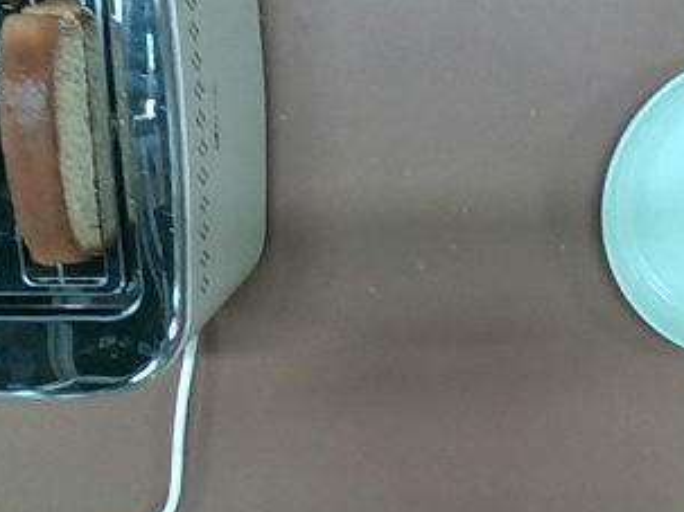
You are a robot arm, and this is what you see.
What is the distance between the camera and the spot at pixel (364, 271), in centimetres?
57.1
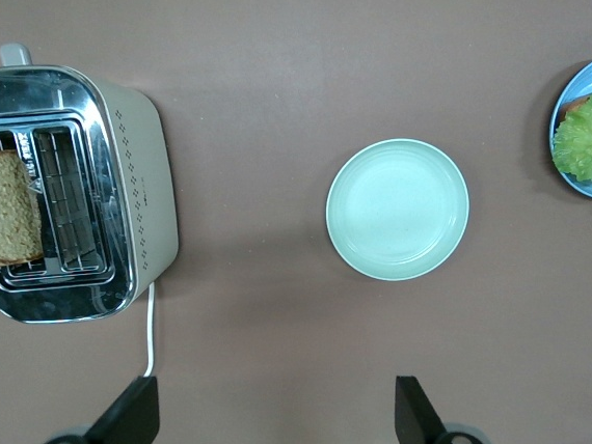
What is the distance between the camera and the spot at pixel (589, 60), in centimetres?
54.2
